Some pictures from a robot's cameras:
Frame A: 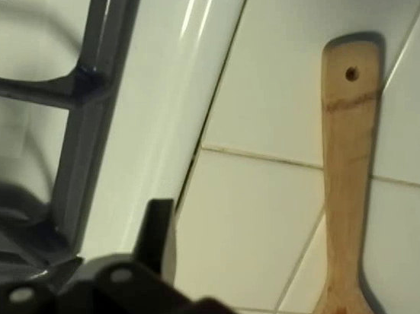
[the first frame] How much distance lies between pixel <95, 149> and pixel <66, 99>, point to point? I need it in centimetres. roughly 4.4 cm
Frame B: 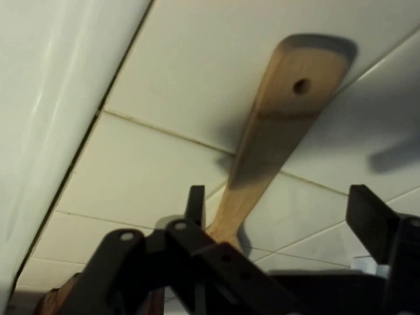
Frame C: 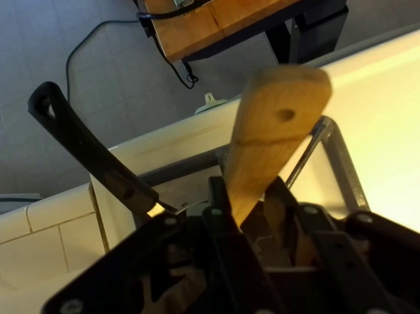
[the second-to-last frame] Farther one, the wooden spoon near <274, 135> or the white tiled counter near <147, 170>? the white tiled counter
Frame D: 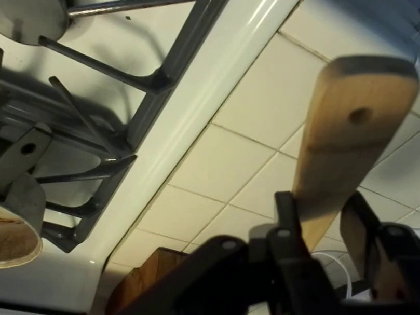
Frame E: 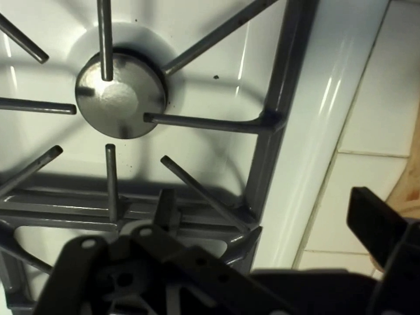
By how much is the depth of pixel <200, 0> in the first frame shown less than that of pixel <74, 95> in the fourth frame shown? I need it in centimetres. 17.2 cm
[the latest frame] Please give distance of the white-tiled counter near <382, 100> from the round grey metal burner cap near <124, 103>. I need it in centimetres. roughly 20.0 cm
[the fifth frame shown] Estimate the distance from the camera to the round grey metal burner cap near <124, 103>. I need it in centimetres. roughly 24.9 cm
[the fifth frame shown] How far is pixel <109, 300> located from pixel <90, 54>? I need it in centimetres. roughly 20.4 cm
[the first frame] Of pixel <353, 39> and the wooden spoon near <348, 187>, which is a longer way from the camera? the wooden spoon near <348, 187>
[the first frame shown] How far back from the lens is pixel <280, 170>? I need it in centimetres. roughly 30.4 cm
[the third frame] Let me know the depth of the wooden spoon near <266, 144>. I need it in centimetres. roughly 12.6 cm
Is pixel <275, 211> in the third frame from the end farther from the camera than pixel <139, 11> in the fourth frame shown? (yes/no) no
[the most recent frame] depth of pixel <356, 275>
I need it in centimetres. roughly 9.6 cm
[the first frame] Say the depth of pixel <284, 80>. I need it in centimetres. roughly 27.4 cm
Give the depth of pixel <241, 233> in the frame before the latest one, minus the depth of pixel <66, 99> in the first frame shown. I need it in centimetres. 29.6 cm
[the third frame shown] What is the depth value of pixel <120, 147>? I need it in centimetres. roughly 40.7 cm
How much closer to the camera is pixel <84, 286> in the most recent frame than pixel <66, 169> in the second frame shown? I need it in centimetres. 10.5 cm
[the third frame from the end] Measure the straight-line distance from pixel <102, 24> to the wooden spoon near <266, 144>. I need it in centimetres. roughly 171.1 cm
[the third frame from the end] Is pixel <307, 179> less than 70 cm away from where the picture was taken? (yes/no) yes
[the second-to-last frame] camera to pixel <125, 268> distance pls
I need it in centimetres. roughly 62.9 cm
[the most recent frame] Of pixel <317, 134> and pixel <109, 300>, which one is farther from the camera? pixel <317, 134>
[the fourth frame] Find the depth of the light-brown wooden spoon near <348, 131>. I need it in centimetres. roughly 11.0 cm
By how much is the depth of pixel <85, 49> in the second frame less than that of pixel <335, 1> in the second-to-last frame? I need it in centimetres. 18.5 cm
